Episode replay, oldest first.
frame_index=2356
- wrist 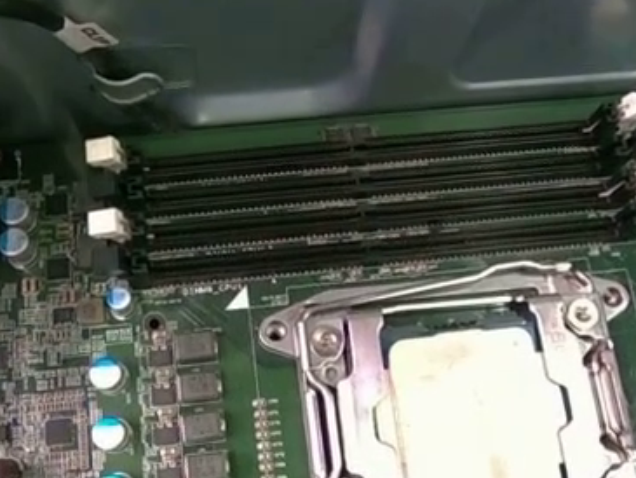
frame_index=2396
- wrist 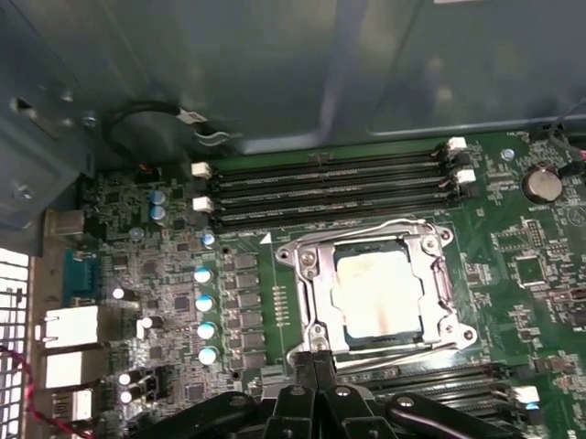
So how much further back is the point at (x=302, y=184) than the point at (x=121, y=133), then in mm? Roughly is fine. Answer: Relative to the camera, the point at (x=302, y=184) is deeper than the point at (x=121, y=133) by 35 millimeters.
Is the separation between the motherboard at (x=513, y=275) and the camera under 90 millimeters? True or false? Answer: False
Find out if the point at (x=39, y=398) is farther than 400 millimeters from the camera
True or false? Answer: False
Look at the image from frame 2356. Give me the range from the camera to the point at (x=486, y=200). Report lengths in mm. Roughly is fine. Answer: The depth of the point at (x=486, y=200) is 201 millimeters.
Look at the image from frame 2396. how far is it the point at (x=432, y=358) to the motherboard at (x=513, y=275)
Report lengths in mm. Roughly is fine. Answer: The point at (x=432, y=358) and the motherboard at (x=513, y=275) are 69 millimeters apart.
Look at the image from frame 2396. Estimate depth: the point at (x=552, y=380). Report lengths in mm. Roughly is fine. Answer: Relative to the camera, the point at (x=552, y=380) sits at a depth of 192 millimeters.
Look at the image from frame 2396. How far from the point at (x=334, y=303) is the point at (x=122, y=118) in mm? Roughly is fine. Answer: From the point at (x=122, y=118) to the point at (x=334, y=303) it is 138 millimeters.
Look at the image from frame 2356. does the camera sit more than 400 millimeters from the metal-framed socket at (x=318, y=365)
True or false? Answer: False
